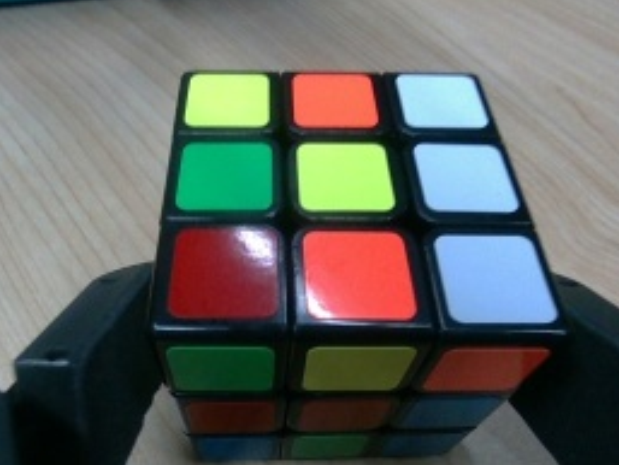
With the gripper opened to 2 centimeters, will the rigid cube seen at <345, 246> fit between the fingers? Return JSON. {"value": false}
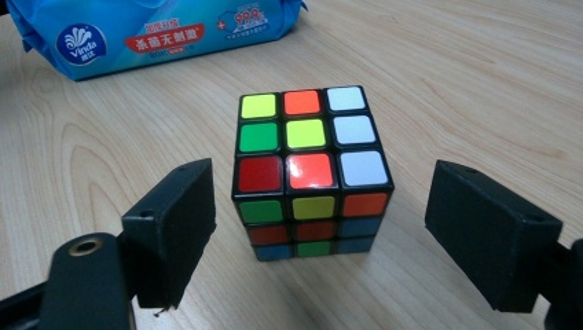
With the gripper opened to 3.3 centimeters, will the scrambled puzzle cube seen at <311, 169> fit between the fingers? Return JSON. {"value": false}
